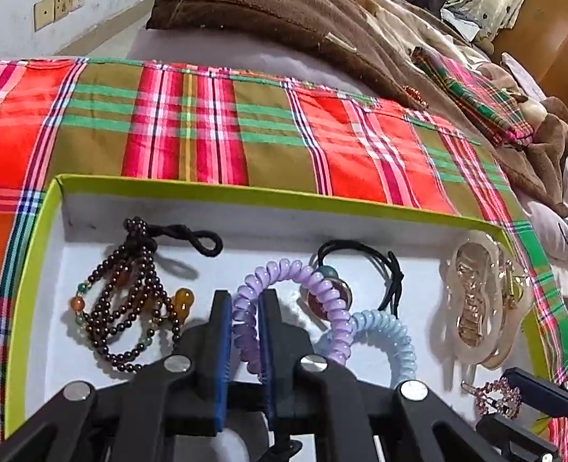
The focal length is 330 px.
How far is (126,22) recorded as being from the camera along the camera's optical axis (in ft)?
3.522

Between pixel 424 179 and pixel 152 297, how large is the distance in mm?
226

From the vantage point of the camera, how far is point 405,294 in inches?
7.05

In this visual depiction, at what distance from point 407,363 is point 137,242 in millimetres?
137

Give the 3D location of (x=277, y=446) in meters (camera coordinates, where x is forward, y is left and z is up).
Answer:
(0.097, 0.000, -0.075)

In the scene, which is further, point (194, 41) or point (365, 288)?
point (194, 41)

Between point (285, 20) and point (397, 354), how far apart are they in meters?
0.334

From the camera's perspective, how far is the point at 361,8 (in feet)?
1.773

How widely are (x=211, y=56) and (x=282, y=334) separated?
0.996 ft

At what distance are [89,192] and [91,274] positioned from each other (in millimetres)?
35

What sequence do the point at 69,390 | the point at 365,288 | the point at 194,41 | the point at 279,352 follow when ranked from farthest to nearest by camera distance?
1. the point at 194,41
2. the point at 365,288
3. the point at 279,352
4. the point at 69,390

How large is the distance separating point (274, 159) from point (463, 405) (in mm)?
186

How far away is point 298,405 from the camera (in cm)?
7.2

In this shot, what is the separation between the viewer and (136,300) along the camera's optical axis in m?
0.118

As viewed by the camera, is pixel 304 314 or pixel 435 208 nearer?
pixel 304 314

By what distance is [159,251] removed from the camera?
13.8cm

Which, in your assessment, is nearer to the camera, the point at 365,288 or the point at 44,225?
the point at 44,225

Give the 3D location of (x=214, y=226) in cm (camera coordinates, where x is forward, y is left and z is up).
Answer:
(14.4, 3.1, 0.2)

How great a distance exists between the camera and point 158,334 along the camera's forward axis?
11.9 centimetres

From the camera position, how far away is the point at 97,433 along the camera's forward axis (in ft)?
0.188

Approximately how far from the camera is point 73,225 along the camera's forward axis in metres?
0.122

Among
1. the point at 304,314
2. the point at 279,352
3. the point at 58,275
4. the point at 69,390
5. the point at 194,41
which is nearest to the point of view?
the point at 69,390

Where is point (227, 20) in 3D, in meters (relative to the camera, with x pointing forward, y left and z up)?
(0.292, 0.054, 0.222)
